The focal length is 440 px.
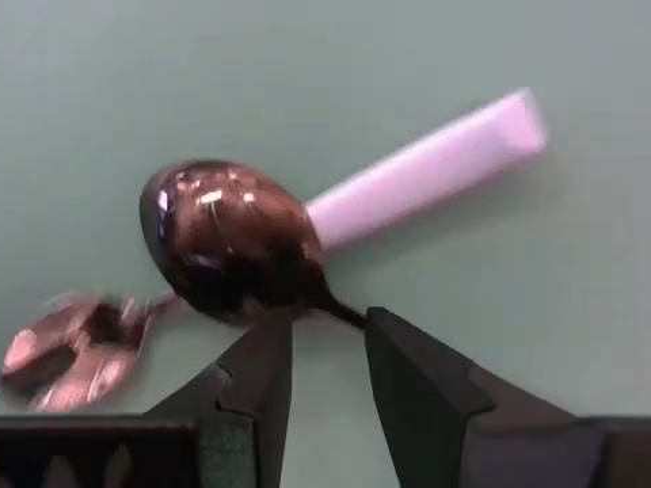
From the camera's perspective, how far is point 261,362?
7.4 cm

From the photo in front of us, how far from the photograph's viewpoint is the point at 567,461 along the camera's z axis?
0.042m

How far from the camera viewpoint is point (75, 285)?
0.120m

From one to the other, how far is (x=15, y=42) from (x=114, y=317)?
0.078 m

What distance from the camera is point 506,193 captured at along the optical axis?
0.387 feet

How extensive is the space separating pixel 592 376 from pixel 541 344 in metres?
0.017

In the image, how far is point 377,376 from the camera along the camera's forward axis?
96 mm

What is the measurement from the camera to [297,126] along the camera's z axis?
0.374 feet

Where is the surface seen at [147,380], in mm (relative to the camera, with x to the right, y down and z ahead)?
(-52, 39, 122)

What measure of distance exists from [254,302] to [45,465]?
7.6 cm

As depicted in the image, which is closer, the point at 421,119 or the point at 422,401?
the point at 422,401

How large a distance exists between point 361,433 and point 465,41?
0.357 feet

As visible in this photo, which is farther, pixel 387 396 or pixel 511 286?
pixel 511 286

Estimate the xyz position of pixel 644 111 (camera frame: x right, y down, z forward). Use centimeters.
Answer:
(7.9, -3.3, 11.5)

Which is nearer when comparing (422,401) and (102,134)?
(422,401)

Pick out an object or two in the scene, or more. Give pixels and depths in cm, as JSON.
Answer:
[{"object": "dark-handled spoon", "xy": [232, 258], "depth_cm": 10.5}]

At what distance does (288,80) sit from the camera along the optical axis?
112mm

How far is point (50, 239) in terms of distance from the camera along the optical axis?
4.64 inches
